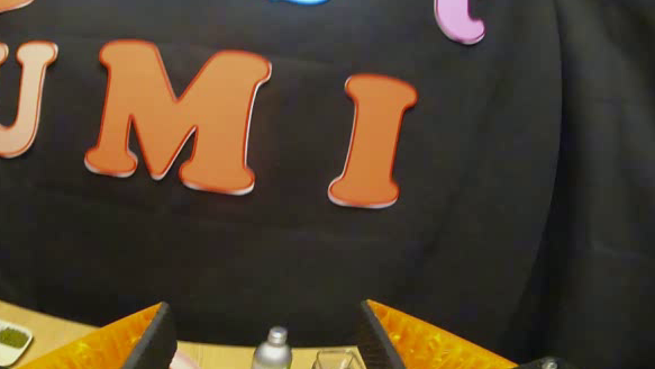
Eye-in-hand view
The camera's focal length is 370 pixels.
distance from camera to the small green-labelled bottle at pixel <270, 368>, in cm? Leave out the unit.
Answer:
47.2
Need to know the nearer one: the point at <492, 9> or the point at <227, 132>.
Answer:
point at <227, 132>
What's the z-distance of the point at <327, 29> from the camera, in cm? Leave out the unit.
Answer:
74.7
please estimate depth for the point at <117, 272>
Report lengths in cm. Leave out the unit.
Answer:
70.6
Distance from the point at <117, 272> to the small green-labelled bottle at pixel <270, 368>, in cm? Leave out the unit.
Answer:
45.6
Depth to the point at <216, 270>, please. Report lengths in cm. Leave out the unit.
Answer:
74.3
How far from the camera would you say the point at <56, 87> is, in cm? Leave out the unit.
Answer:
63.7
